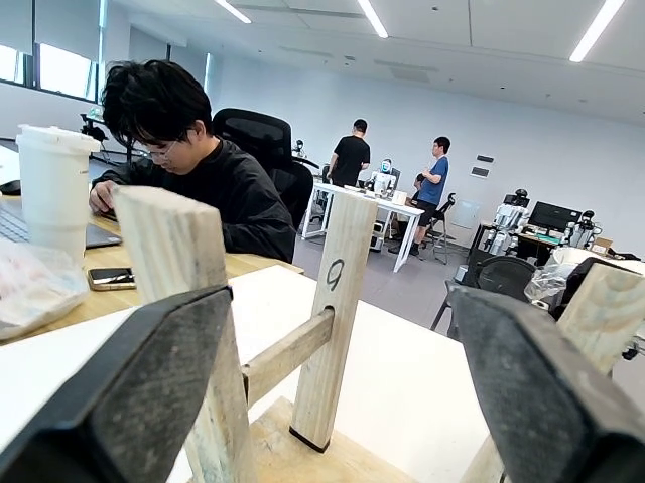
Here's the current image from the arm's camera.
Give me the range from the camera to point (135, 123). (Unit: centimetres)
71 centimetres.
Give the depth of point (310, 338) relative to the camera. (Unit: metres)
0.19 metres.
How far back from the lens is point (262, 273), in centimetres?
65 centimetres.
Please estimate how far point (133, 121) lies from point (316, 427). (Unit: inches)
31 inches.
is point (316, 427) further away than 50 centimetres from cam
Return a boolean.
False
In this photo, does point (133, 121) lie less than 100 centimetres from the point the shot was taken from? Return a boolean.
True
